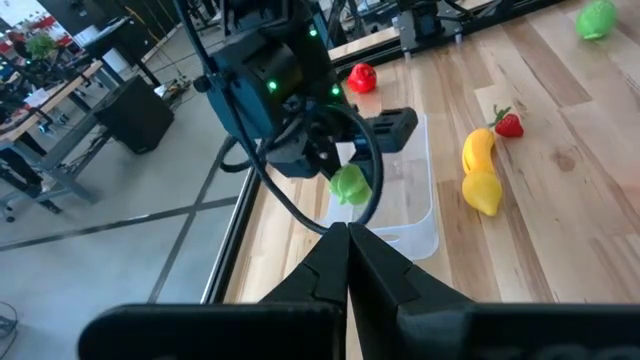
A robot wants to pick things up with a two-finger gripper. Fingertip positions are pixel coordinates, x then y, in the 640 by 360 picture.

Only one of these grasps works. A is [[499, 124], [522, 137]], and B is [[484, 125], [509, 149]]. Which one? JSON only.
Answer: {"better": "A", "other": "slips"}

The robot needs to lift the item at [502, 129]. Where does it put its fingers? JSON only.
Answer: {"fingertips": [[486, 130], [533, 131]]}

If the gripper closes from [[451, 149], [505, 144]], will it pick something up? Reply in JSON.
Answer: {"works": false, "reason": "off_balance"}

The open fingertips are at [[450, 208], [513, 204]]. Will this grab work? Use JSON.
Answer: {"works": false, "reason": "slips"}

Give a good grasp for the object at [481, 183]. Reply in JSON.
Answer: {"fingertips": [[456, 175], [503, 171]]}

